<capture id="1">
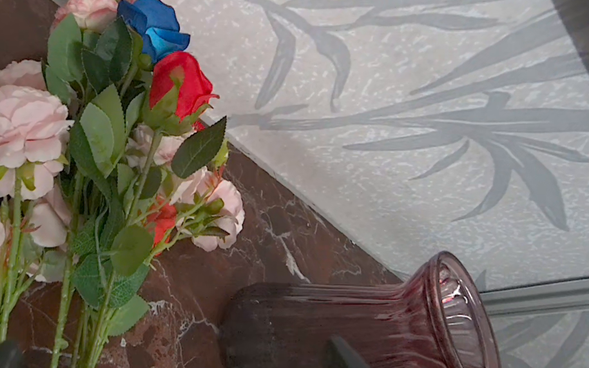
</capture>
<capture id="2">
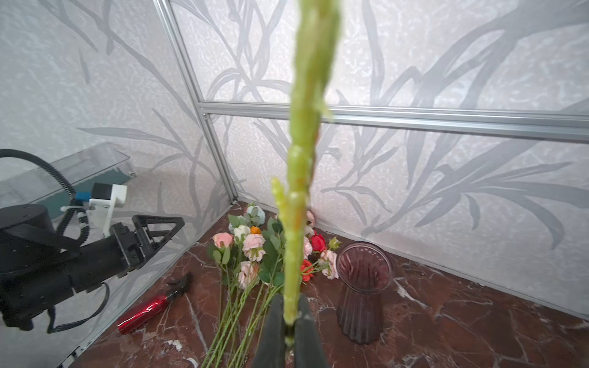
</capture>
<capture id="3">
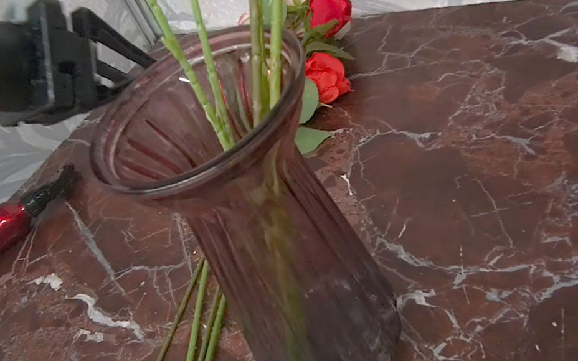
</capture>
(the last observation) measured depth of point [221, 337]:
35.0 cm
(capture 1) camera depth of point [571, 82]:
54.9 cm
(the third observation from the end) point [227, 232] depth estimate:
42.5 cm
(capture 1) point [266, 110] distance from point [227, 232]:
20.2 cm
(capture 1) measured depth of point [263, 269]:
55.2 cm
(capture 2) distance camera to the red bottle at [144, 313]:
55.7 cm
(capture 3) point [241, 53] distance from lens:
20.1 cm
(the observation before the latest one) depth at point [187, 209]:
82.4 cm
